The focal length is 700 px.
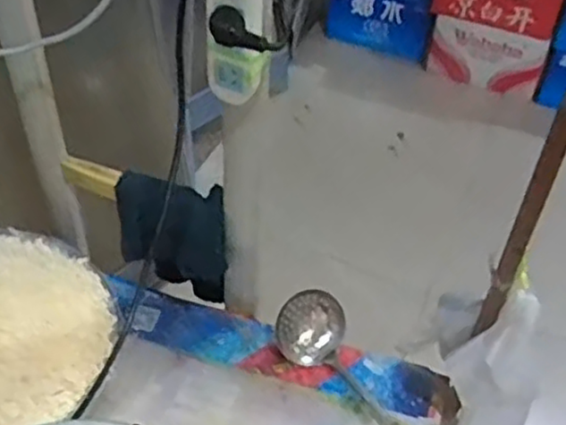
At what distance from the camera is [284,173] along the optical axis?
72.01 inches

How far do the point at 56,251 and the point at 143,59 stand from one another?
1.685 ft

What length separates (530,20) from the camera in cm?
225.4

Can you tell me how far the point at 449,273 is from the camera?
1.706 metres

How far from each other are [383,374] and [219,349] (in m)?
0.245

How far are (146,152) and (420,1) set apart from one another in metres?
1.318

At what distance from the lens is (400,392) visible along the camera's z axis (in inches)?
39.04

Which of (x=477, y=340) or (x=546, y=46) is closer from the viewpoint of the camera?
(x=477, y=340)

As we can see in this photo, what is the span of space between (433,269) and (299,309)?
78.5 centimetres

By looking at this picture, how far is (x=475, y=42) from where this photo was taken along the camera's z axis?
236.0cm

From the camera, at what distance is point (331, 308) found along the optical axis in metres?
1.047

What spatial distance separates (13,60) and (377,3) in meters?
1.813

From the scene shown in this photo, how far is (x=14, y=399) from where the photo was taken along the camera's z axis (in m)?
0.827

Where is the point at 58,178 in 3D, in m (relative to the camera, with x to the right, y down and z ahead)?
(-0.334, -0.050, 1.061)

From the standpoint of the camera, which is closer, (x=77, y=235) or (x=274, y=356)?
(x=274, y=356)

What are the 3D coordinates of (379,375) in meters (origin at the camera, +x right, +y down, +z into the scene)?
(0.141, 0.238, 1.015)

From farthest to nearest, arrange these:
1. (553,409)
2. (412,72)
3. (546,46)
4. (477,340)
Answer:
(412,72) > (546,46) > (553,409) > (477,340)

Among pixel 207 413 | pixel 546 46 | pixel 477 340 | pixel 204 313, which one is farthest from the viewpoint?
pixel 546 46

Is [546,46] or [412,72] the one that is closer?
[546,46]

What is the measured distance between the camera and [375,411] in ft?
3.190

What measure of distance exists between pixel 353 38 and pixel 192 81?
194.1 cm

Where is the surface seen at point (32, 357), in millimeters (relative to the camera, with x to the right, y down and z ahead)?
(-302, 175, 846)

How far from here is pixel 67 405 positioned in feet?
2.757
